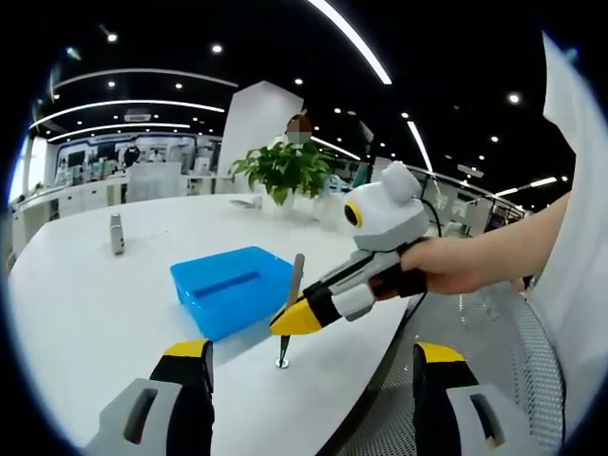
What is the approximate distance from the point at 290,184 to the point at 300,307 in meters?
0.617

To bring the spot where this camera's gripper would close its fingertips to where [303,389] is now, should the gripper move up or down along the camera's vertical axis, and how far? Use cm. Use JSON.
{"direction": "down", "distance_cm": 8.9}

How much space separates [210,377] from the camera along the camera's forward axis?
0.246 ft

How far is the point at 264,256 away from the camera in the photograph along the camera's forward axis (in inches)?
13.61

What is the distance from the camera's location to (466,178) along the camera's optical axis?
3.735 m

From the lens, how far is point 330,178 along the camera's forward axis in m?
0.802

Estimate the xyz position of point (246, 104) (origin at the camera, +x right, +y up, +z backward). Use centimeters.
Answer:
(-110.4, 232.3, -251.9)

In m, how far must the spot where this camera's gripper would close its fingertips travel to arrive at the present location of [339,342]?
0.151

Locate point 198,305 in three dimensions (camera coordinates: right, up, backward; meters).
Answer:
(-0.125, -0.063, -0.184)

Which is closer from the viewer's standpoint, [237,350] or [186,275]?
[237,350]

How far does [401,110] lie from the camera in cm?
263.5

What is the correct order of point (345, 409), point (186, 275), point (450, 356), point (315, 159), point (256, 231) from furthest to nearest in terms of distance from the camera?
point (315, 159) → point (256, 231) → point (186, 275) → point (345, 409) → point (450, 356)

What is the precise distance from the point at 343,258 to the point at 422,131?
400.6 cm

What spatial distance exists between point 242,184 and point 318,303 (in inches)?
116.27

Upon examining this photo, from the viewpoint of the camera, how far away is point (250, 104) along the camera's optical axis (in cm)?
246.2

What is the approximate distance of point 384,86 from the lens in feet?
6.942

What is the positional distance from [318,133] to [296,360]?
16.115 feet

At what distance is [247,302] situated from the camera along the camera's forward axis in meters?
0.222

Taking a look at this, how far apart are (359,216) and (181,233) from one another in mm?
507

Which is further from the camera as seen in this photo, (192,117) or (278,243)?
(192,117)

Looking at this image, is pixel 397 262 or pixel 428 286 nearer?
pixel 397 262

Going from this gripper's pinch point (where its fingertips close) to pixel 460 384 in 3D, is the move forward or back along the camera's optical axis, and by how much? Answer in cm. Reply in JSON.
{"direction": "back", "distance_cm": 6.4}

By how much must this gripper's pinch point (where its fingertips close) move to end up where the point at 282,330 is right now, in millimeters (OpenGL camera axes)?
(-32, -17, -56)

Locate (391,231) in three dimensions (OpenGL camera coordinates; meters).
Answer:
(0.066, 0.014, -0.161)

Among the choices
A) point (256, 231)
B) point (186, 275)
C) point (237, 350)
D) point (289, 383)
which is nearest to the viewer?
point (289, 383)

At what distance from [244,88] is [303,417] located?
3929mm

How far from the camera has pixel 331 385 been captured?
18.0 cm
